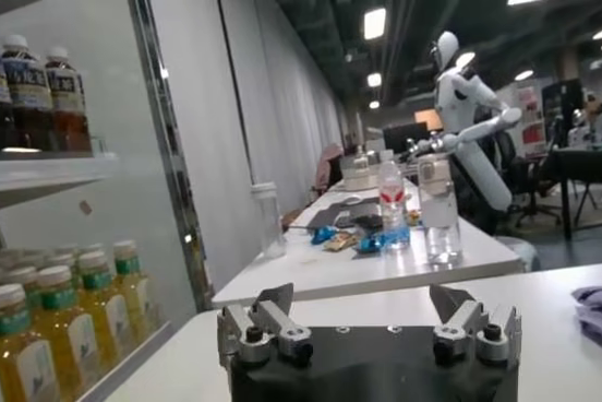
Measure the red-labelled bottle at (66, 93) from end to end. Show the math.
Real span ≈ 18.5 cm
Edges: (60, 47), (75, 151)
Apparent span = √((75 − 60)² + (151 − 47)²) = 105 px
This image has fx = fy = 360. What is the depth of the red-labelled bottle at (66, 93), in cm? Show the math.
Distance from the camera = focal length × real span ÷ apparent span = 360 × 18.5 ÷ 105 = 63.4 cm
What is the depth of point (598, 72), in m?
6.39
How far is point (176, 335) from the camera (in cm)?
55.6
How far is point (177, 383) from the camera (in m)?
0.43
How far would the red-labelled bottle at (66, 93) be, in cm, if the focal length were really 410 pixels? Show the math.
Distance from the camera = focal length × real span ÷ apparent span = 410 × 18.5 ÷ 105 = 72.2 cm
